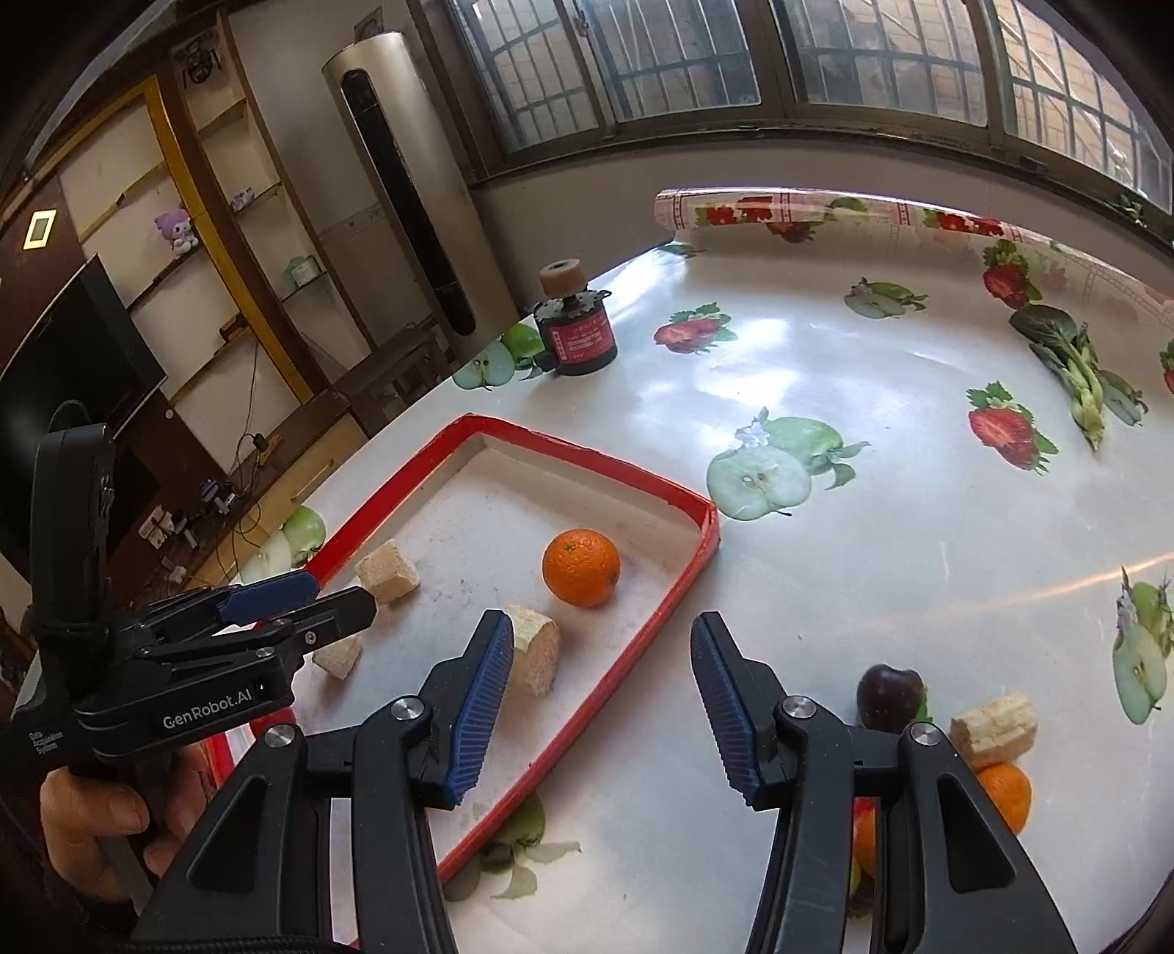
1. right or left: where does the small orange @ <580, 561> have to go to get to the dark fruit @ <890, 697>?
right
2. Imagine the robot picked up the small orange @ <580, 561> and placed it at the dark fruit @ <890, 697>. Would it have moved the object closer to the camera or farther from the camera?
closer
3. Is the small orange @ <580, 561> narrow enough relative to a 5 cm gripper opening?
Yes.
